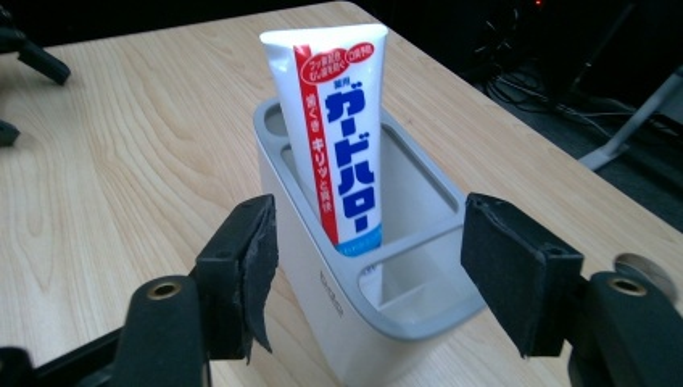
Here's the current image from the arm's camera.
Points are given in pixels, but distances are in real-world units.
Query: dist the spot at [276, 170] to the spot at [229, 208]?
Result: approximately 13.6 centimetres
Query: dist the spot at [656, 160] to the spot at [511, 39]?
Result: approximately 83.5 centimetres
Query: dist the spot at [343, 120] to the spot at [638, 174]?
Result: approximately 177.7 centimetres
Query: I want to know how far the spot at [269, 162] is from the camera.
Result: approximately 17.2 centimetres
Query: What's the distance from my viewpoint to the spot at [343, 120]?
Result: approximately 14.7 centimetres
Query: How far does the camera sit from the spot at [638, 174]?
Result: approximately 143.2 centimetres
